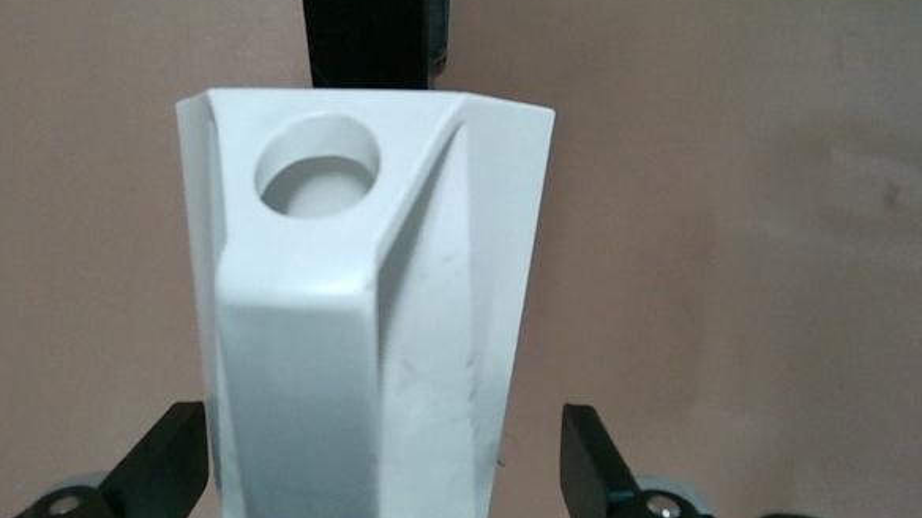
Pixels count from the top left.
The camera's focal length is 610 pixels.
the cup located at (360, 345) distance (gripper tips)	71 mm
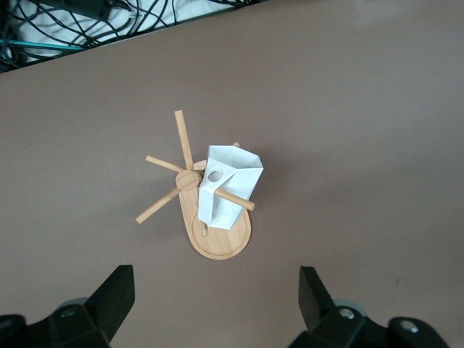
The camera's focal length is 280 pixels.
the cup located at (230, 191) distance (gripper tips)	210 mm
